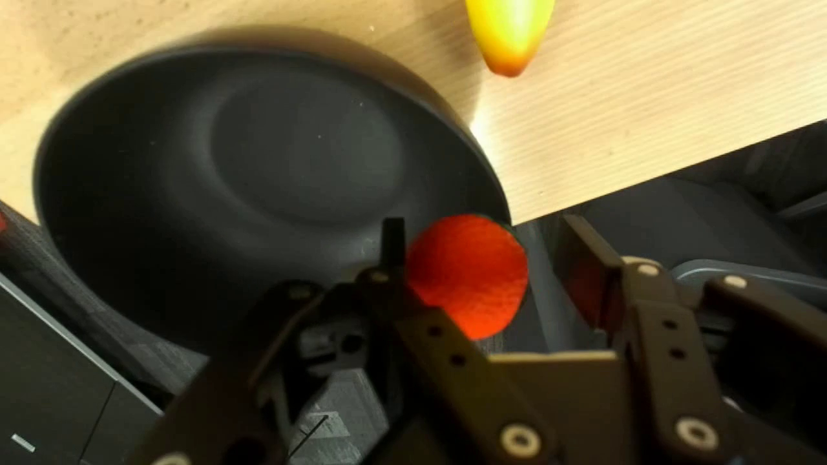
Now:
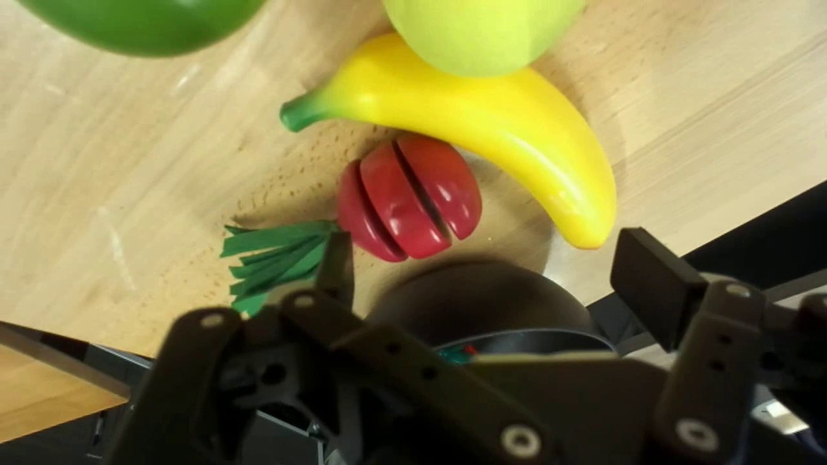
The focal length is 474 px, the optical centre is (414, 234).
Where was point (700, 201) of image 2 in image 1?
[690, 31]
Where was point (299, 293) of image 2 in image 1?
on the gripper
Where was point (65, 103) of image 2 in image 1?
out of view
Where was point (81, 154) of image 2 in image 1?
out of view
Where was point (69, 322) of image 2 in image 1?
out of view
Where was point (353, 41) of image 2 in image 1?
out of view
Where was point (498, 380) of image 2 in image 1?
on the gripper
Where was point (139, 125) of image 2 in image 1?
out of view
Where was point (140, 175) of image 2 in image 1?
out of view
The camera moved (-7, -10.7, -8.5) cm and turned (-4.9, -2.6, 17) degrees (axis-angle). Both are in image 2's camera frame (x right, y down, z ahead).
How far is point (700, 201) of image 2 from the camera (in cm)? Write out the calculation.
Same point in image 1: (690, 31)
Lens distortion: small
Without the rotation = (690, 31) rotated by (4.9, 2.6, -17) degrees = (650, -107)
Disparity in y = -107 - 201 = -308 px
Pixels from centre = -107 - 234 = -341 px
Depth = (focal length * move down - pixels from centre * move ahead) / disparity = (474 * (-10.7) - (-341) * (-8.5)) / (-308) = (-5071.8 - 2898.5) / (-308) = -7970.3 / (-308) = 25.9 cm
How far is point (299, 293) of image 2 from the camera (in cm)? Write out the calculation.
Same point in image 1: it moves with the camera, so can't triangulate
Depth by eye ≈ 11.3 cm
